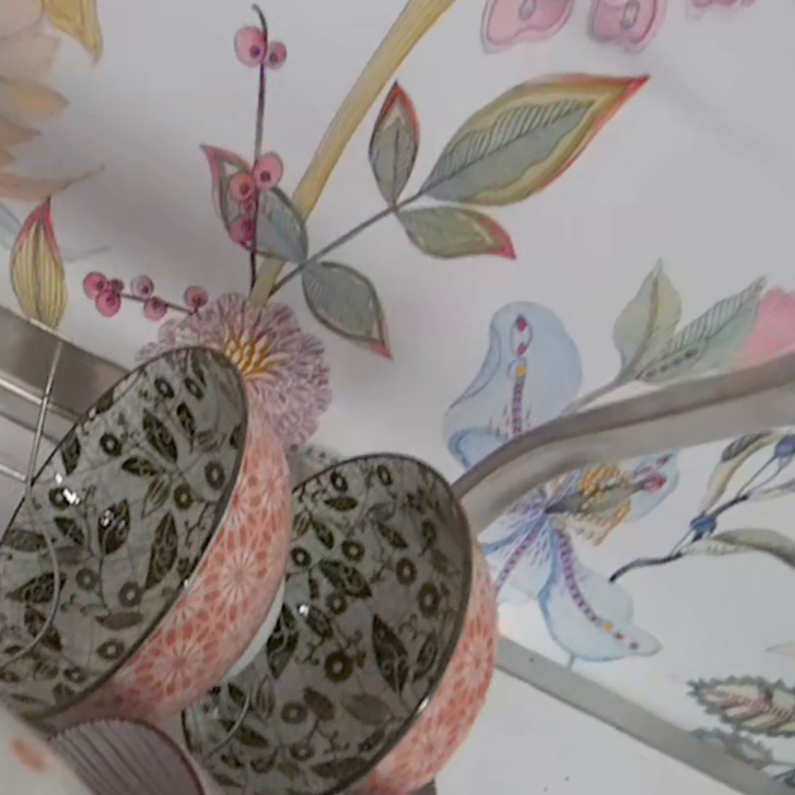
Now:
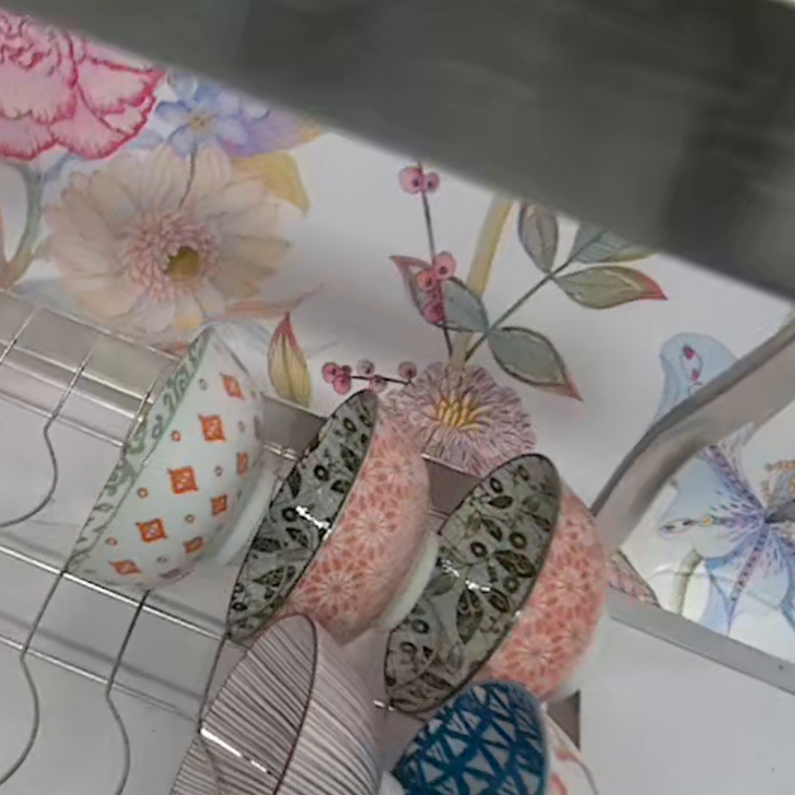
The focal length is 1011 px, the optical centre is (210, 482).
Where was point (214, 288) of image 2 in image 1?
out of view
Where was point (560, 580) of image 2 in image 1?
[470, 655]
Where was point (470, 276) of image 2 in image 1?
[298, 190]
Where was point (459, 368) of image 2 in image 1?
[260, 303]
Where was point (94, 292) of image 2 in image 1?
out of view
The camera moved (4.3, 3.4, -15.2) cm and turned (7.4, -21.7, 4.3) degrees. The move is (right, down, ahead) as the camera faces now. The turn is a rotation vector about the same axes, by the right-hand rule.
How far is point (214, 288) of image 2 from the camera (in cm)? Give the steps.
In image 1: out of view, so can't triangulate
Depth by eye ≈ 57.7 cm
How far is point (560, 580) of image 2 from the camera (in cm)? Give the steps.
In image 1: (470, 655)
Lens distortion: small, but non-square pixels can throw off triangulation
Depth by eye ≈ 37.7 cm
